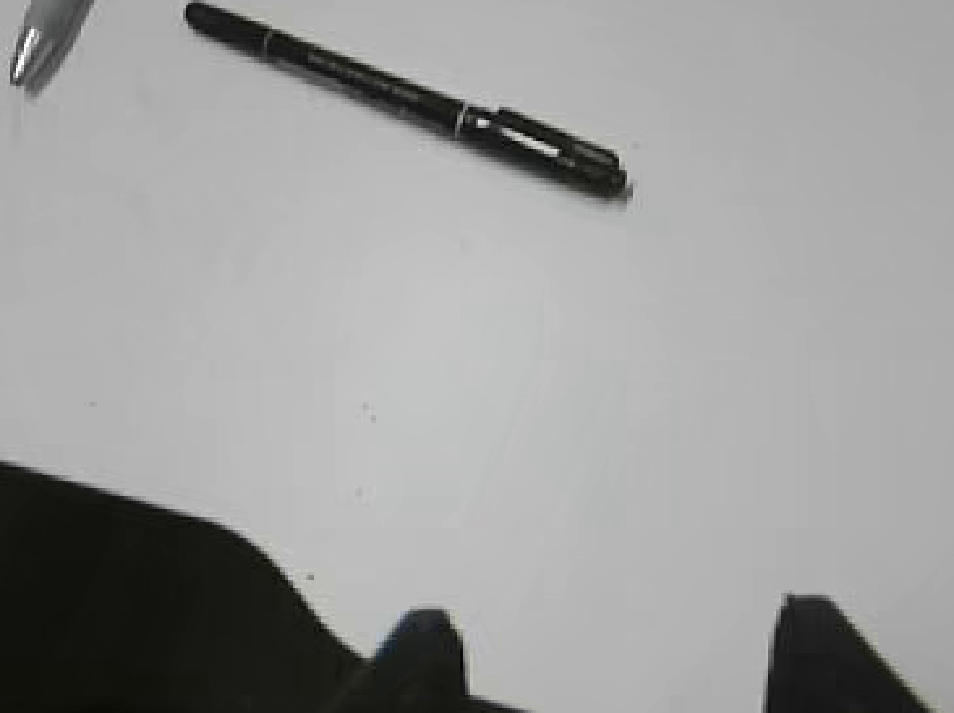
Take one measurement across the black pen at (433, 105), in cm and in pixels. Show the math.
True size ≈ 13.9 cm
Edges: (187, 7), (629, 184)
Size in the image = √((629 - 187)² + (184 - 7)²) = 476 px
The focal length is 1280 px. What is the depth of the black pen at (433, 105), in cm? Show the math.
Depth = focal length · true size / size in the image = 1280 · 13.9 / 476 = 37.4 cm
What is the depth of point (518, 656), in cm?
32.8
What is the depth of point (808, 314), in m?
0.347
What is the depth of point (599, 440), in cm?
34.1
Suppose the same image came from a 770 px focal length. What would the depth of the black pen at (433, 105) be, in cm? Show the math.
Depth = focal length · true size / size in the image = 770 · 13.9 / 476 = 22.5 cm
